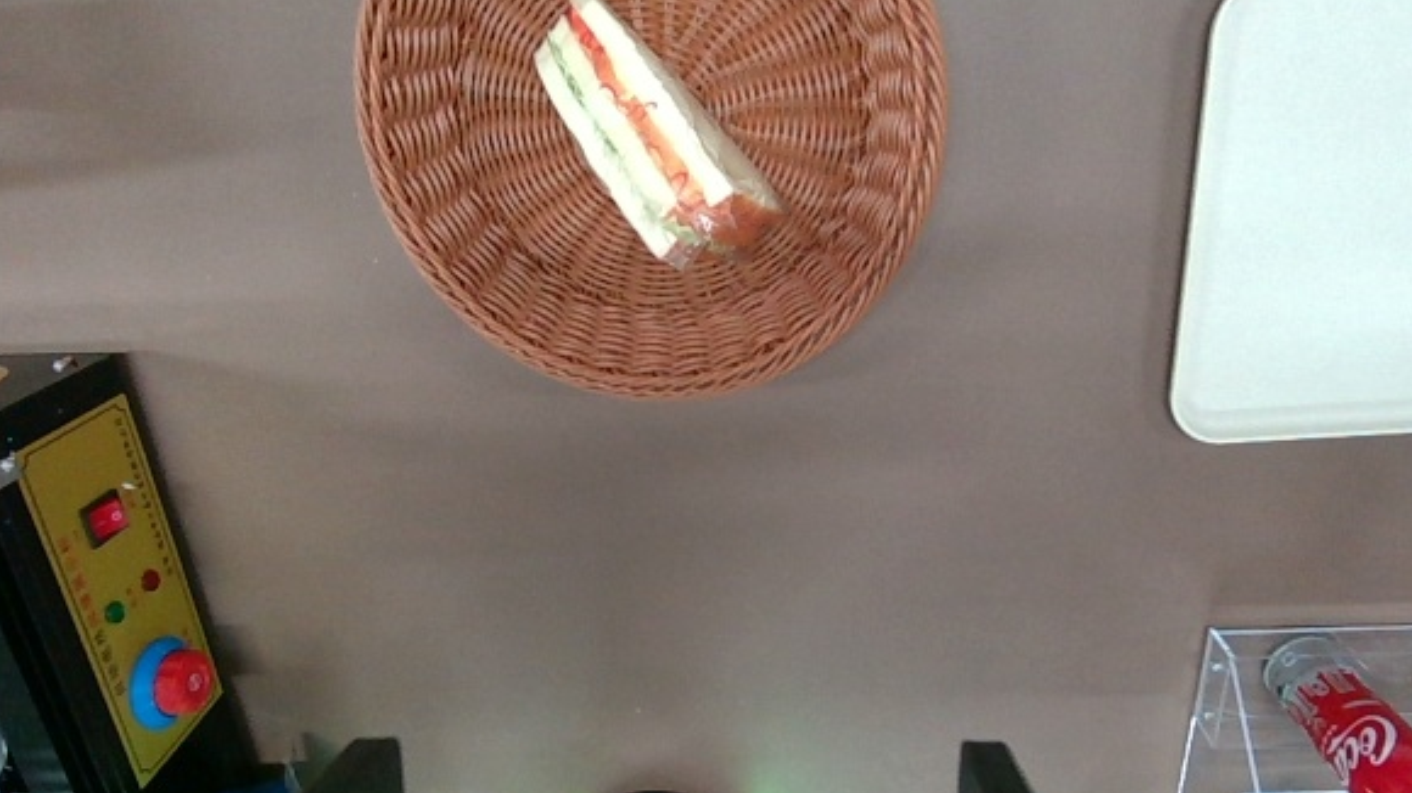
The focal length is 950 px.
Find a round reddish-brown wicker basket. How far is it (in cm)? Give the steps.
Location: (475, 285)
Edge pixels: (359, 126), (945, 126)
Apparent size = 945 - 359 = 586 px
Physical size ≈ 29.2 cm
Distance from the camera = focal length · physical size / apparent size = 950 · 29.2 / 586 = 47.3 cm
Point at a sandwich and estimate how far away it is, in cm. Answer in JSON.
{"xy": [658, 132], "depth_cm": 42.4}
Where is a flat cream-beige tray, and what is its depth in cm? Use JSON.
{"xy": [1386, 198], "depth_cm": 52.0}
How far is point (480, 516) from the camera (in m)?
0.625
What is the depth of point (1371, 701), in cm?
57.9
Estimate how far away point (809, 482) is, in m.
0.607
